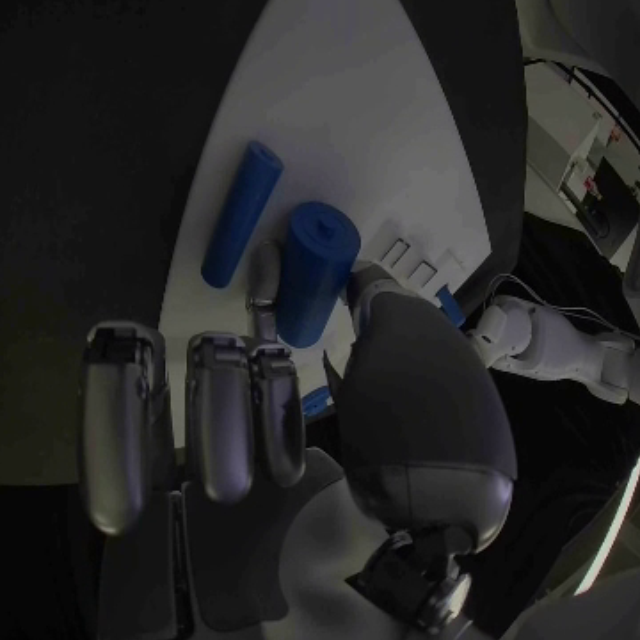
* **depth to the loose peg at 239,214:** 8 cm.
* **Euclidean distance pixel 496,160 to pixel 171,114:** 24 cm.
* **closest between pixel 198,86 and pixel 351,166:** Pixel 198,86.
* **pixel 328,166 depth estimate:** 10 cm.
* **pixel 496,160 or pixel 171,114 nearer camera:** Pixel 171,114.
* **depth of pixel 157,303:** 11 cm.
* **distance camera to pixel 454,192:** 16 cm.
